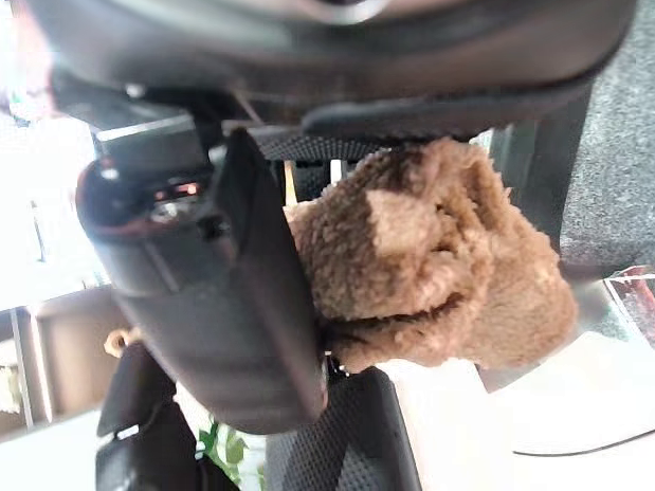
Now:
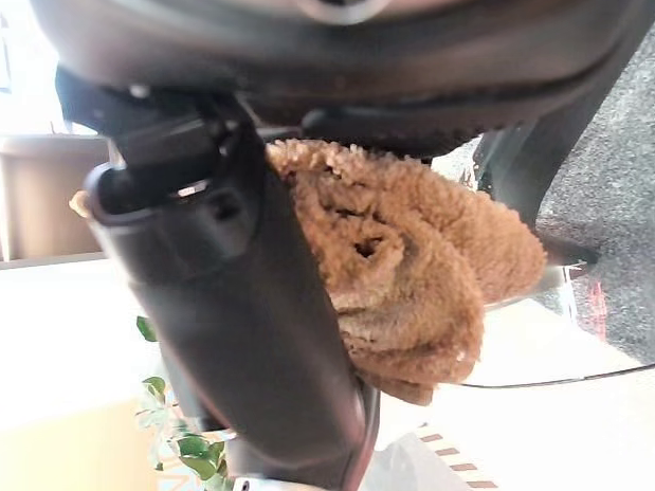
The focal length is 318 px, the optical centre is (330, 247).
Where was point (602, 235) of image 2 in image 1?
[632, 248]
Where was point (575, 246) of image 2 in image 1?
[609, 265]
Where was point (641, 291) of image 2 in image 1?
out of view
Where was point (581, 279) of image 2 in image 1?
[630, 297]
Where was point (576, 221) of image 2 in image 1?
[599, 242]
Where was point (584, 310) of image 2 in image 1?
[648, 329]
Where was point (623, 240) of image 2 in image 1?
out of view
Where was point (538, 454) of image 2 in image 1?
out of view
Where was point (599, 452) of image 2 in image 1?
out of view
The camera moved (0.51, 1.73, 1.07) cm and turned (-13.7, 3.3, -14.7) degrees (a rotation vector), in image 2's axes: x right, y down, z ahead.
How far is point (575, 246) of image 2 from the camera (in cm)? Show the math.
Match in image 1: (609, 265)
Lens distortion: small
With the camera's turn undone = (609, 265) rotated by (13.7, -3.3, 14.7) degrees = (572, 255)
Shift in y = 255 - 246 = 9 px, too small to triangulate
Depth by eye ≈ 53.5 cm
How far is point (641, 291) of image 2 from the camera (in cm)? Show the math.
Match in image 1: out of view, so can't triangulate
Depth by eye ≈ 46.1 cm
